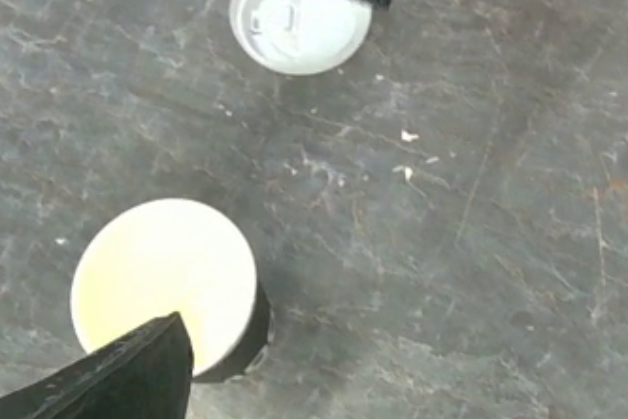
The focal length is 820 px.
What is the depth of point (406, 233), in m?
0.502
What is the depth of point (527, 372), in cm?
47.4
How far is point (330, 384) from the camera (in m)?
0.477
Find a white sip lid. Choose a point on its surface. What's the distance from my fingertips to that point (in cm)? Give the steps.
Where the fingertips would meet: at (417, 332), depth ≈ 15.0 cm
White sip lid: at (298, 25), depth ≈ 54.5 cm
Forward = object depth - fingertip depth = 54.5 - 15.0 = 39.5 cm
Right of the fingertips ≈ -8.3 cm
Down from the fingertips ≈ -16.0 cm
Straight-line distance = √(forward² + right² + down²) = √(39.5² + (-8.3)² + (-16.0)²) = 43.4 cm
